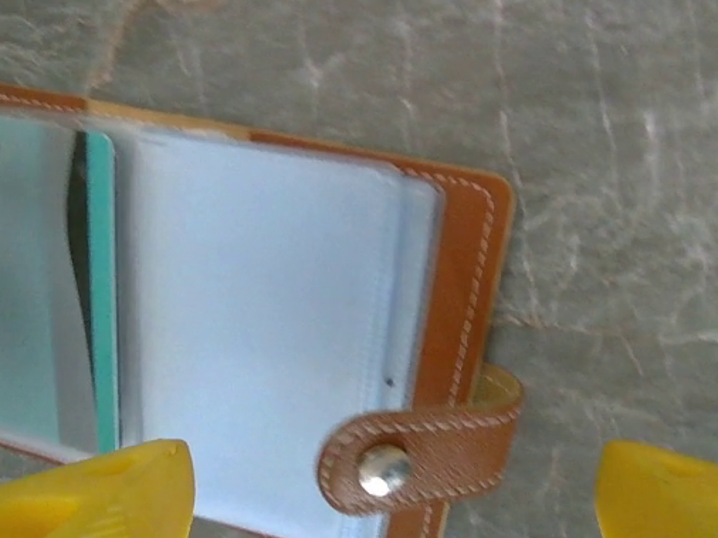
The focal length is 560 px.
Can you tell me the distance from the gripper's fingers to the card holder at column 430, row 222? 0.047 m
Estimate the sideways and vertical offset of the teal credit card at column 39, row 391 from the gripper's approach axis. left: 0.096 m, down: 0.024 m
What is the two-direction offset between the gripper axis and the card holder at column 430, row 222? right: 0.007 m, up: 0.030 m
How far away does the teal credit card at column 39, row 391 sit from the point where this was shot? 0.148 m
